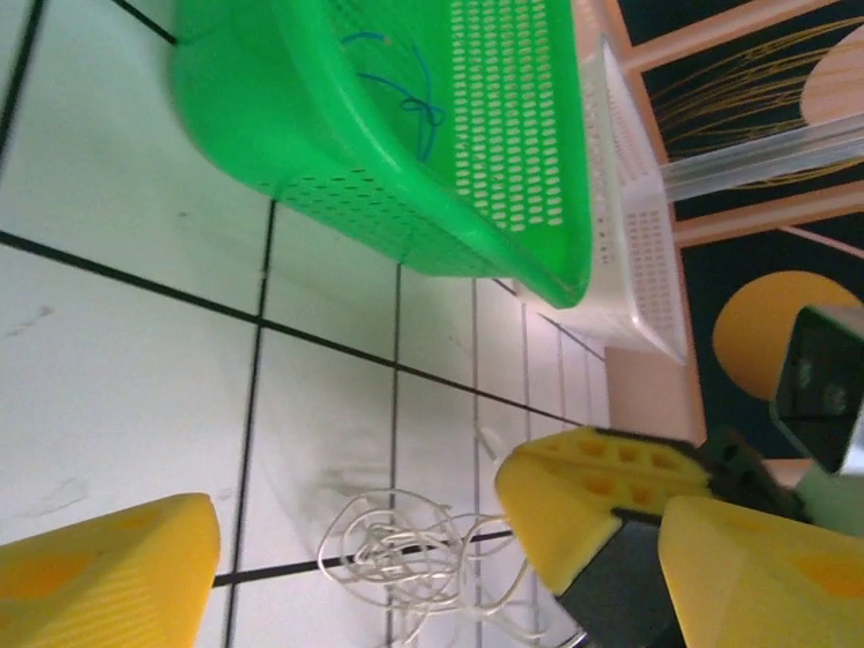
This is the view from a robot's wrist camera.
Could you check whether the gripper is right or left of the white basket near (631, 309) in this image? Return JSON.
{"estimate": "left"}
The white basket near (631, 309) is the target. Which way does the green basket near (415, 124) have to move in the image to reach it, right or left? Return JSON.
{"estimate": "right"}
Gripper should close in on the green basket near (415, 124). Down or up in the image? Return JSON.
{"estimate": "up"}
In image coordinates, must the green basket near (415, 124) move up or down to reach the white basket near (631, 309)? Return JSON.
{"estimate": "down"}
